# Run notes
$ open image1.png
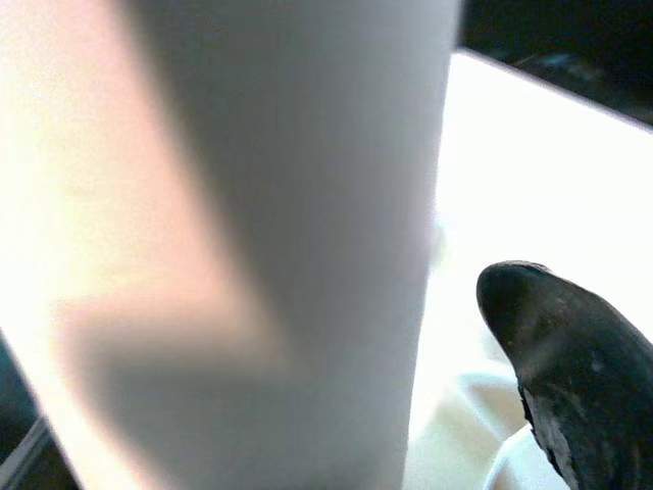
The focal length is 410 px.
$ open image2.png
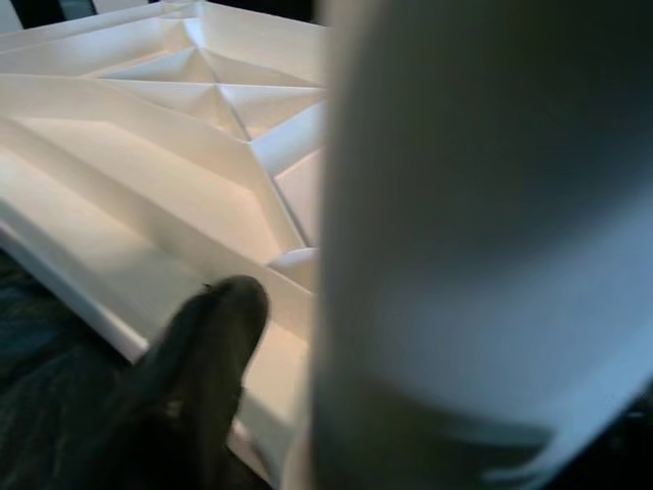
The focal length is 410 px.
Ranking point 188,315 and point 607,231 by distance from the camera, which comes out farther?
point 607,231
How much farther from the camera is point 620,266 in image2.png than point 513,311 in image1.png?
3.0 cm
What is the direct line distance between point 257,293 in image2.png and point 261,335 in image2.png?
1.0 cm
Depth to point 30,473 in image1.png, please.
6.4 cm
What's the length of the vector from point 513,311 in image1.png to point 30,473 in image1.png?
8.7 cm
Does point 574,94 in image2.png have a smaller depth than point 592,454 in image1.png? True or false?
false
